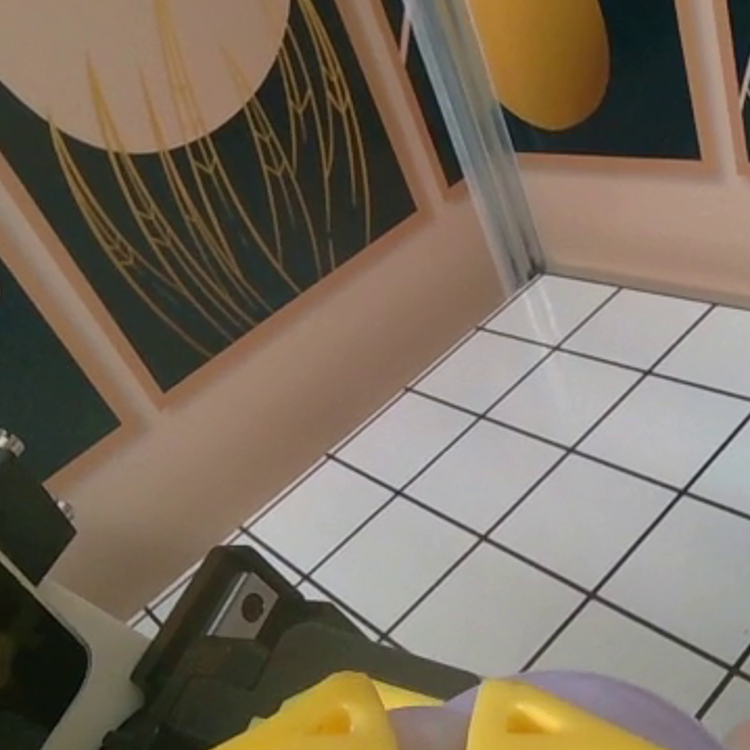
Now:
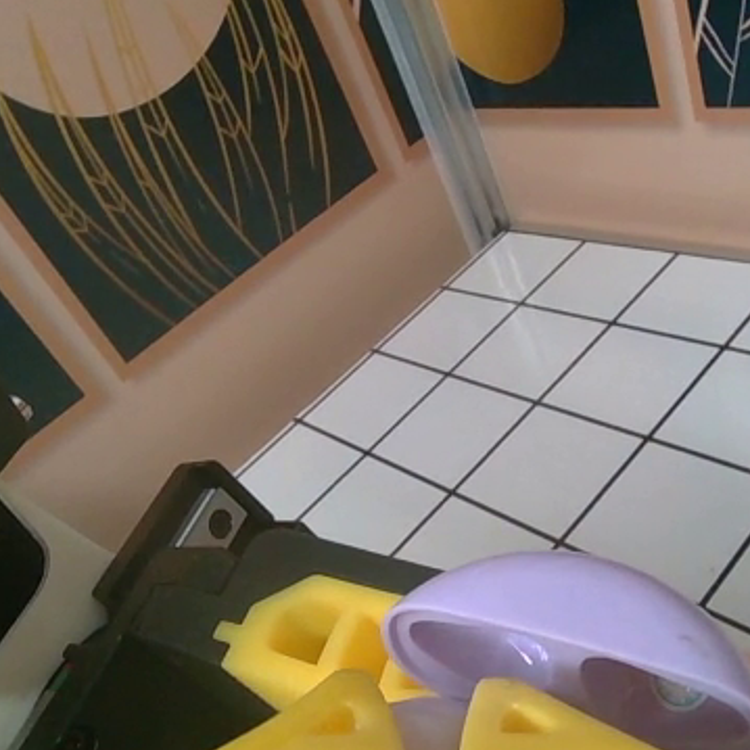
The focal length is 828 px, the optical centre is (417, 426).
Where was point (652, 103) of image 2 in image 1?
[695, 155]
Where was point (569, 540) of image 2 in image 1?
[601, 592]
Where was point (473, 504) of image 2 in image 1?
[504, 551]
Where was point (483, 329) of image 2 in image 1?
[517, 372]
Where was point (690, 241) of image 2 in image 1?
[729, 293]
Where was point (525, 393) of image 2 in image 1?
[558, 440]
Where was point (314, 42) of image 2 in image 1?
[360, 84]
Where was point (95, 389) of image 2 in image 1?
[131, 418]
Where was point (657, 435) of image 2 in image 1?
[692, 489]
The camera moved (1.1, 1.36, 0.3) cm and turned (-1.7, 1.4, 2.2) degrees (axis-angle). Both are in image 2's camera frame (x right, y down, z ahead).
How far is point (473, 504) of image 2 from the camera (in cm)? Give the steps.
Match in image 1: (504, 551)
Lens distortion: small
Without the rotation = (504, 551) rotated by (1.7, -1.4, -2.2) degrees = (488, 523)
Shift in y = 523 - 504 = 19 px
Pixels from centre = 523 - 426 = 97 px
Depth = (focal length · move down - pixels from centre · move ahead) / shift = (828 · 1.36 - 97 · 0.3) / 19 = (1126.08 - 29.1) / 19 = 1096.98 / 19 = 57.7 cm
